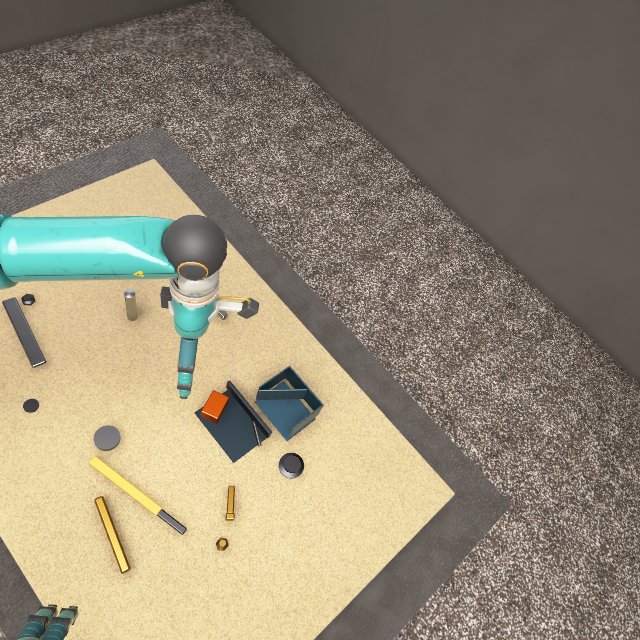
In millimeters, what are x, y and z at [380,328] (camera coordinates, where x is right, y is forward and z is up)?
(226, 2119, -32)

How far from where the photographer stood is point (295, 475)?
1041 millimetres

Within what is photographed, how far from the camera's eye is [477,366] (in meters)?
2.126

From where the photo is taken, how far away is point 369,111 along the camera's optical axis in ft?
8.556

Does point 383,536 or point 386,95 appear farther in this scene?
point 386,95

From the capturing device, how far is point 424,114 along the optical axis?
2383 millimetres

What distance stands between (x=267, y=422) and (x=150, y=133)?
0.807m

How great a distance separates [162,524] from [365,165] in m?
1.968

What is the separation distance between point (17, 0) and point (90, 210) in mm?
1666

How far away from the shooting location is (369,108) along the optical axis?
259.9cm

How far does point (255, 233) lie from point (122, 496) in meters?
0.646

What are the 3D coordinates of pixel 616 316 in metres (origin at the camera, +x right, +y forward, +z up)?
(1.138, 2.179, 0.013)

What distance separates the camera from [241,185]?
2335 millimetres

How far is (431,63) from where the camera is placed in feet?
7.333

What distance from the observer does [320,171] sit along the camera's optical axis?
2476 millimetres

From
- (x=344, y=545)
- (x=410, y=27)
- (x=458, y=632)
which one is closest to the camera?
(x=344, y=545)

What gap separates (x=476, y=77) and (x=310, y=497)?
5.736ft

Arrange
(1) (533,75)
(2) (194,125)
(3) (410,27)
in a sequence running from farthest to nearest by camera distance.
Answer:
(2) (194,125) → (3) (410,27) → (1) (533,75)

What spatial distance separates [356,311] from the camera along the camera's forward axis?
7.006 feet

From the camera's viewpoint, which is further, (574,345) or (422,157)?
(422,157)

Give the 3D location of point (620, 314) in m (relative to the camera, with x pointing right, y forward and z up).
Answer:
(1.145, 2.162, 0.021)

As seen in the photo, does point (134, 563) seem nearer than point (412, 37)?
Yes

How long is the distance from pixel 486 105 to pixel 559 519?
1.505 m
